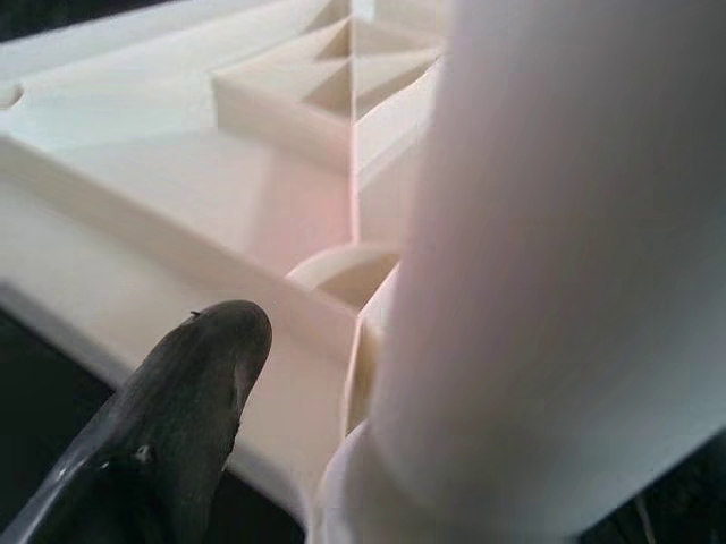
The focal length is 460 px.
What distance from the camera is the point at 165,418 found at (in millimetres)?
61

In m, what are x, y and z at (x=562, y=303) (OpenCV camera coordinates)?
(0.025, 0.005, 0.059)

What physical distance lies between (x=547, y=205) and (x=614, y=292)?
1.3cm

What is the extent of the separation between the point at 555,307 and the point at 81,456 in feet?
0.204

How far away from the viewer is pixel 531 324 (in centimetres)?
6.2

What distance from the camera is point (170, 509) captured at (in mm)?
60

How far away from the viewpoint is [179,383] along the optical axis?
0.217ft

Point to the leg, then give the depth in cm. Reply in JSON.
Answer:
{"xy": [545, 261], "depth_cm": 5.8}

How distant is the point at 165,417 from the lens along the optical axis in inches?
2.41

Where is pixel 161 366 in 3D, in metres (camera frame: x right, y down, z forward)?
(-0.030, 0.015, 0.068)

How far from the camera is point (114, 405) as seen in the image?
0.205 feet

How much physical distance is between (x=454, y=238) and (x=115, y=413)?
53 mm

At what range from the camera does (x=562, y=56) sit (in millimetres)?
54

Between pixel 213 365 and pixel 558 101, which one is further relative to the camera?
pixel 213 365

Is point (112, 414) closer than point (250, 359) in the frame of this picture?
Yes

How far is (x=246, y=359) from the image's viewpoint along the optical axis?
3.24 inches

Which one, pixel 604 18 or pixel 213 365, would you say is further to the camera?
pixel 213 365

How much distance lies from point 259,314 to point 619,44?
2.87 inches
